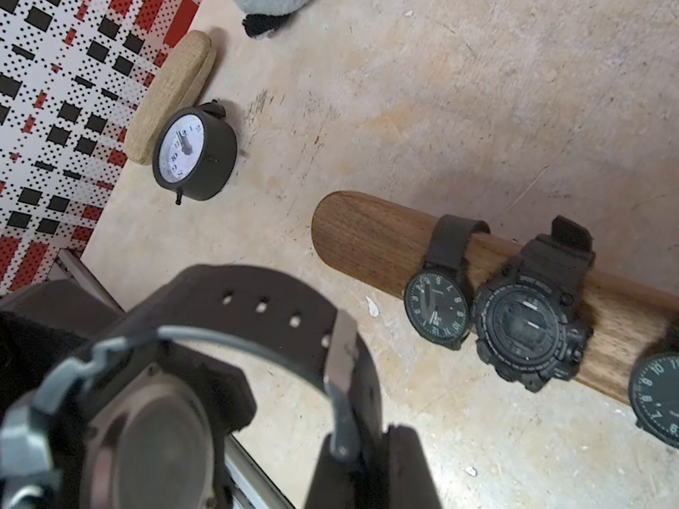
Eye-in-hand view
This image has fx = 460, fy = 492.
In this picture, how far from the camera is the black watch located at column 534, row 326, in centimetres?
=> roughly 21cm
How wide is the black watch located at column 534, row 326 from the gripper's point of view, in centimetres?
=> roughly 5cm
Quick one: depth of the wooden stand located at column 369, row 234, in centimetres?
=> roughly 28cm
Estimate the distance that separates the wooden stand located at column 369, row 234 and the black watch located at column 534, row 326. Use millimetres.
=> roughly 109mm
